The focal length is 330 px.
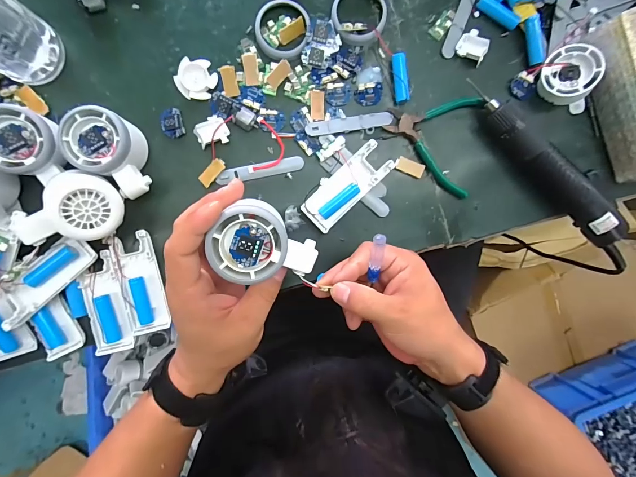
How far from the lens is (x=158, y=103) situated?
34.3 centimetres

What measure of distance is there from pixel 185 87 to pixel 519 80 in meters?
0.36

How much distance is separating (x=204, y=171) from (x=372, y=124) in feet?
0.62

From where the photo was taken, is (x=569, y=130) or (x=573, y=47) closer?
(x=573, y=47)

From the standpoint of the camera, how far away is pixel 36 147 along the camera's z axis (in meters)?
0.29

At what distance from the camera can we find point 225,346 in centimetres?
25.1

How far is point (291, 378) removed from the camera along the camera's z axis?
1.231 ft

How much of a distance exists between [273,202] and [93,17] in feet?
0.84

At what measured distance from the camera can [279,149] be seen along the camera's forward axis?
35.3 cm

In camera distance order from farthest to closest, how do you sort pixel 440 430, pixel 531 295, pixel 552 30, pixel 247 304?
pixel 531 295 > pixel 552 30 > pixel 440 430 > pixel 247 304

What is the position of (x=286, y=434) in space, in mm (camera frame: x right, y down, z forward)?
(-31, 192, 319)

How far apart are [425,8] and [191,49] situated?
25.7 cm

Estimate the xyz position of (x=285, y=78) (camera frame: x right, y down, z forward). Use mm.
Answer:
(-35, -170, 347)

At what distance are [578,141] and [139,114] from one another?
1.616ft

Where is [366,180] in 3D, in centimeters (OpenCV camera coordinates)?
(5.2, -6.3, 35.3)

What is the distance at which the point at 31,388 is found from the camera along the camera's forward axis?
1037mm

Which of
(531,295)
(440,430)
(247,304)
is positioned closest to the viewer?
(247,304)

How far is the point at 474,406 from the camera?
291mm

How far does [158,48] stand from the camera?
0.34 meters

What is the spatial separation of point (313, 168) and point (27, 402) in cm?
129.7

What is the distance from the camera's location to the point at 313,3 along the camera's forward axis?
13.75 inches
